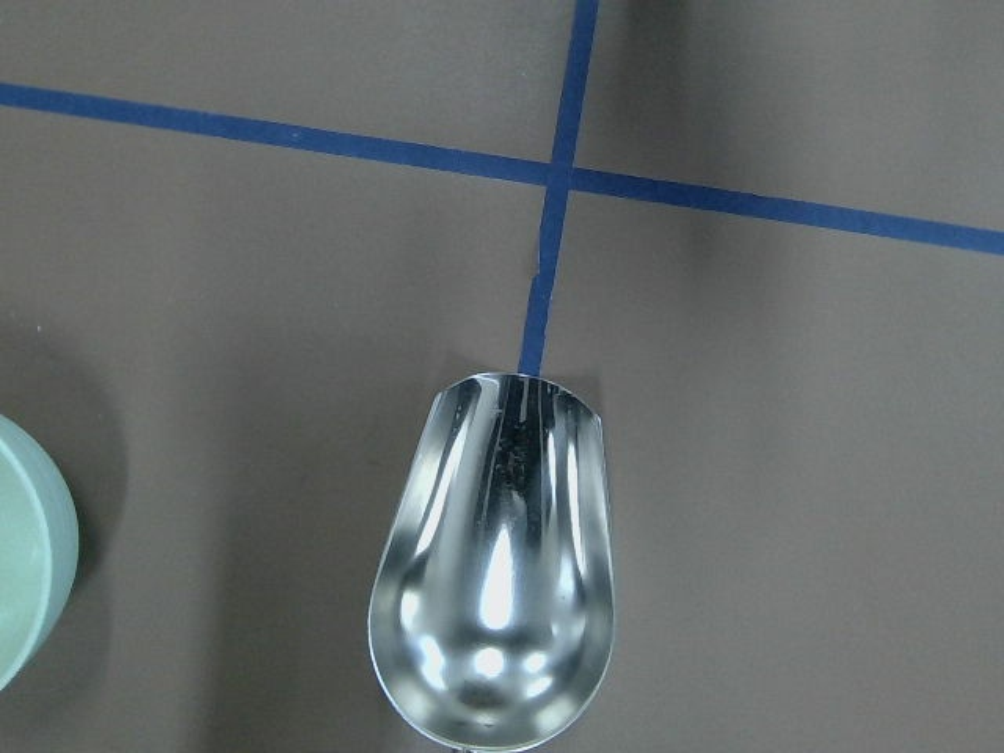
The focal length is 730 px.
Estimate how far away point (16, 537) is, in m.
0.32
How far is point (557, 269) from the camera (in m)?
0.32
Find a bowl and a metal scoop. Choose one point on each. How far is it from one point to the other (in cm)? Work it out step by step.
Bowl: at (29, 563), depth ≈ 32.3 cm
Metal scoop: at (493, 600), depth ≈ 29.5 cm
Gap in the image plane ≈ 20.8 cm
Depth gap = 32.3 - 29.5 = 2.8 cm
Straight-line distance = √(gap in the image plane² + depth gap²) = √(20.8² + 2.8²) = 21.0 cm
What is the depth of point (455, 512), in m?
0.30
